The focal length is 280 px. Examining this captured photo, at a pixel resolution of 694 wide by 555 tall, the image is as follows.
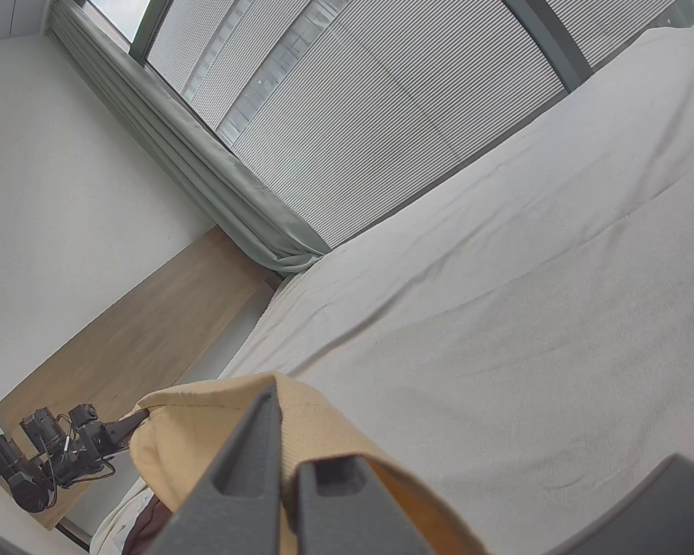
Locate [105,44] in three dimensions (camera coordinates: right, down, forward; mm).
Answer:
(-1268, -1263, 834)

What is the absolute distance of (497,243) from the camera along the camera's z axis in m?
0.52

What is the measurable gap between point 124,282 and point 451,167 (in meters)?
1.43

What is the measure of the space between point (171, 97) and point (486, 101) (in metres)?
1.47

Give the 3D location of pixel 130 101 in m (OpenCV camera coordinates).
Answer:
(-1.111, -0.919, 1.007)

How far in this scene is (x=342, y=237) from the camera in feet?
4.58

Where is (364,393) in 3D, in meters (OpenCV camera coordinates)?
(0.034, 0.195, 0.471)

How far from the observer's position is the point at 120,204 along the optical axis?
101.9 centimetres

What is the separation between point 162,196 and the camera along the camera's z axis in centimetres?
120.4

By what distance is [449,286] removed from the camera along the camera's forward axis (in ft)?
1.76

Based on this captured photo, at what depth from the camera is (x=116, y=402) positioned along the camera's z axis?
28.52 inches

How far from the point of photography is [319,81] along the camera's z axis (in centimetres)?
99.6

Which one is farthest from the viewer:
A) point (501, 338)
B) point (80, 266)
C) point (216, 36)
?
point (216, 36)

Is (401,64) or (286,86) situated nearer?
(401,64)

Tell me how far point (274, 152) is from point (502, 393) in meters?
1.28

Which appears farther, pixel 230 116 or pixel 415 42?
pixel 230 116

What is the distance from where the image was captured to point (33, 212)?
0.69 m

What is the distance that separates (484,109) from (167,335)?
151.7 cm

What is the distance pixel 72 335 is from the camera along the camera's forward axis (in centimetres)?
70.5

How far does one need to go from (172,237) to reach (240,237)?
1.111 ft

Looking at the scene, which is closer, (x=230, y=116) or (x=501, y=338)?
(x=501, y=338)

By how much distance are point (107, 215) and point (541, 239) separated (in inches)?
59.46

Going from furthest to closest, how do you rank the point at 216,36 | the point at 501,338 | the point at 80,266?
the point at 216,36, the point at 80,266, the point at 501,338
